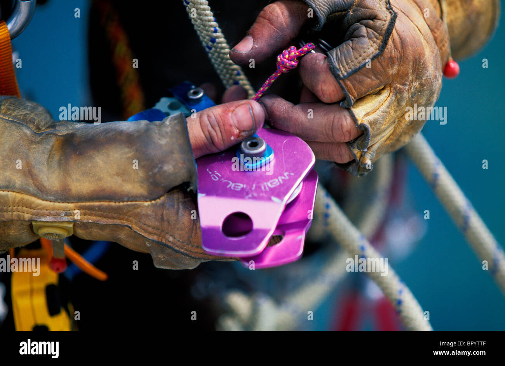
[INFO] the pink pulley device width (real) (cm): 6.8
